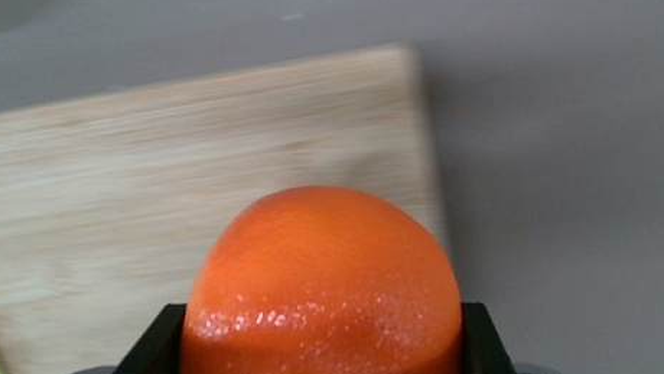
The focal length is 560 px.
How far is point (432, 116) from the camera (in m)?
0.257
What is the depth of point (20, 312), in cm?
26.6
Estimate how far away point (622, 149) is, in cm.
26.0
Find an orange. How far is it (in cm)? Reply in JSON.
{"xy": [321, 337], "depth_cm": 12.8}
